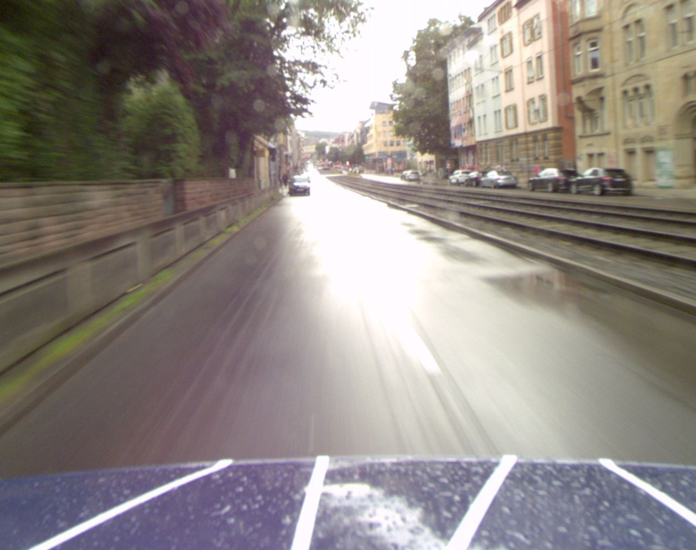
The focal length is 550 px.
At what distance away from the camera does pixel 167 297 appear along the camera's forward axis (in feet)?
24.8

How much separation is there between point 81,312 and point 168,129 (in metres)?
15.2

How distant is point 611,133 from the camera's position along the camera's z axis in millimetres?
33493

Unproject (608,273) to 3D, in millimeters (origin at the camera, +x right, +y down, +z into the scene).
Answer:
(3969, -72, 8770)

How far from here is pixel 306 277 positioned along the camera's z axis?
9.26 meters

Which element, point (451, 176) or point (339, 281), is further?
point (451, 176)

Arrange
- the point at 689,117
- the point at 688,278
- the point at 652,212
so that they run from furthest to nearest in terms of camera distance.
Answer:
the point at 689,117 → the point at 652,212 → the point at 688,278

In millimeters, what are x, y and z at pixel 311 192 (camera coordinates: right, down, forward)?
(-2867, -6388, 41977)

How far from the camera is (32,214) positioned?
27.2ft

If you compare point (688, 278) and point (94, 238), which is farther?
point (94, 238)

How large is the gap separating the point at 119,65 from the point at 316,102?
16.6 m

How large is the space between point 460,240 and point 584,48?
26.4m

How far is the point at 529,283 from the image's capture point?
27.3ft

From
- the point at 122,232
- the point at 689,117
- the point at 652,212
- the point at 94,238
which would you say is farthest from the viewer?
the point at 689,117

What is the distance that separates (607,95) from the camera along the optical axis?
33.5 metres

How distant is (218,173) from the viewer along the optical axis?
2723 cm

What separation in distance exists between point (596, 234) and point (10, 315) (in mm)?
12234

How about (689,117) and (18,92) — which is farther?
(689,117)

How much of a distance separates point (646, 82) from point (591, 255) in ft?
80.6

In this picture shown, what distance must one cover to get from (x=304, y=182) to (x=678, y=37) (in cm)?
2514

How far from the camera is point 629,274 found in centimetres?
873

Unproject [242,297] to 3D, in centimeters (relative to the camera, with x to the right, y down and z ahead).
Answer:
(-150, 28, 785)

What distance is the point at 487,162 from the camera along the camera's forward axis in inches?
2280
